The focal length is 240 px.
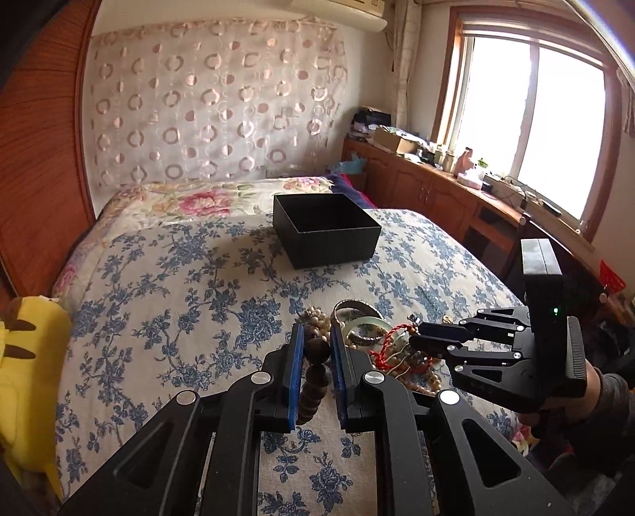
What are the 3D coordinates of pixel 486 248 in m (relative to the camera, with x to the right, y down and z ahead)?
(1.228, -0.156, 1.461)

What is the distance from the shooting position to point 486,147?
1.372 meters

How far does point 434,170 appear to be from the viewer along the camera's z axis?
1460mm

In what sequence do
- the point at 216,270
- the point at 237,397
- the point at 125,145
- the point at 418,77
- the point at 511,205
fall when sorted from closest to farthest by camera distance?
the point at 237,397
the point at 216,270
the point at 511,205
the point at 125,145
the point at 418,77

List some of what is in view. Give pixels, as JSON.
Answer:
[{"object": "yellow plush toy", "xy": [28, 357]}, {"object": "brown wooden bead bracelet", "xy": [315, 371]}]

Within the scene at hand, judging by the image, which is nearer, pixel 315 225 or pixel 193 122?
pixel 315 225

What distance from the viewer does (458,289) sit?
341 mm

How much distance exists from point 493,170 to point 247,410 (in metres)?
2.049

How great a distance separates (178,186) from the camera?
120.5cm

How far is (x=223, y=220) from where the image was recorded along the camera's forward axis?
404 mm

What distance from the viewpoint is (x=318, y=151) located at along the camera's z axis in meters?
2.118

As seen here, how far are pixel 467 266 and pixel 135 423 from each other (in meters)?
0.535

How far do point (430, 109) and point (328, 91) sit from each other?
0.928 m

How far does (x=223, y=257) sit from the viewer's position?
325mm

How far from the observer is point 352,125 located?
2.074 metres

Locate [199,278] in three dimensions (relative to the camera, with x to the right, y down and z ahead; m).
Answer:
(-0.149, 0.010, 0.286)

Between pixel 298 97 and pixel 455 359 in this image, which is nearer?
pixel 455 359

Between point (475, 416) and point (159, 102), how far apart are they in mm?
2239
